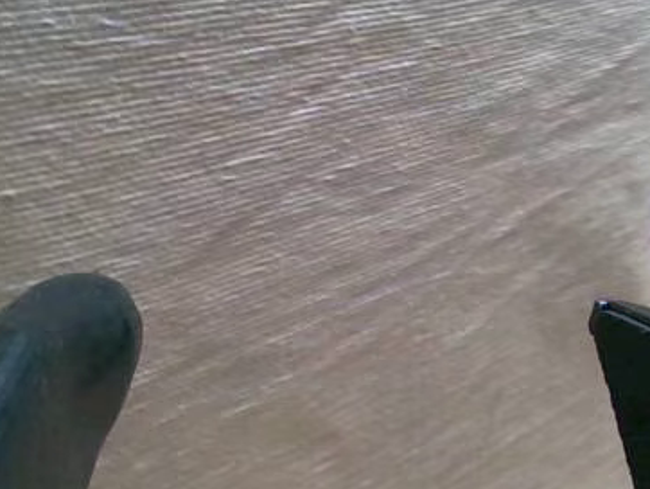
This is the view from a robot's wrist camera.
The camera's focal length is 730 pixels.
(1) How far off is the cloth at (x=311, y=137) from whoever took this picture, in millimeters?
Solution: 163mm
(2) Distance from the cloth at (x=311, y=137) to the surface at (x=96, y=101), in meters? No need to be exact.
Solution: 0.05m
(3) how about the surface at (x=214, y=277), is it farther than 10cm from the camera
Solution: yes
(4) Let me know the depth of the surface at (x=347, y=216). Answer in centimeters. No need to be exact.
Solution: 18cm
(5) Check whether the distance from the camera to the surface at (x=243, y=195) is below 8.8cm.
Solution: no
